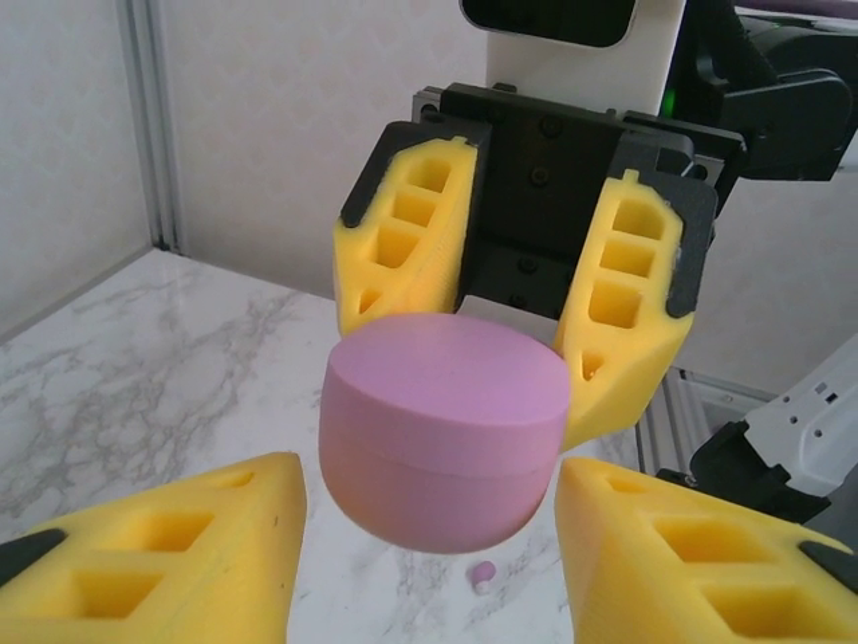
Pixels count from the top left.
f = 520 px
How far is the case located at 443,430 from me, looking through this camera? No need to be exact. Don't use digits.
seven centimetres
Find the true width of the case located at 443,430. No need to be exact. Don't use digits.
four centimetres
